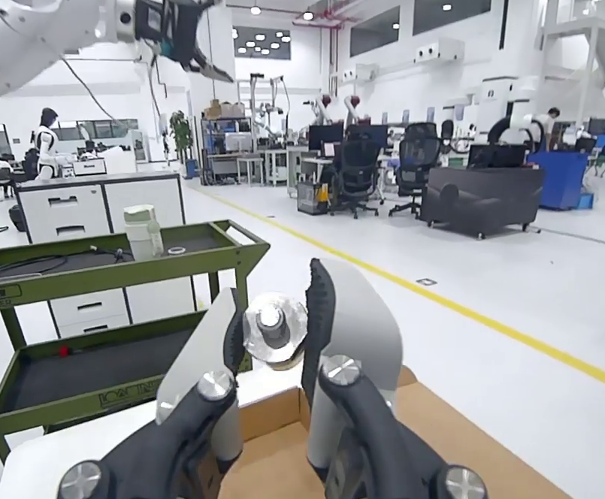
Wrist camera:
What's the depth of the surface at (293, 107) in this frame (m)?
About 6.95 m
Compute the depth of the surface at (58, 97) in camera coordinates. (Unit: m)
About 6.17 m
Is it more than 10 m from the camera to the surface at (524, 40)?
No
Work out how far the surface at (582, 97) is from the camera's viewpoint. (Unit: m)
About 5.74 m
Given 10 m, is the surface at (303, 117) nearer the camera than that?
Yes
The surface at (94, 34) — depth (m)?
About 0.49 m
Estimate depth: the surface at (480, 155). (Unit: m)
About 3.54 m
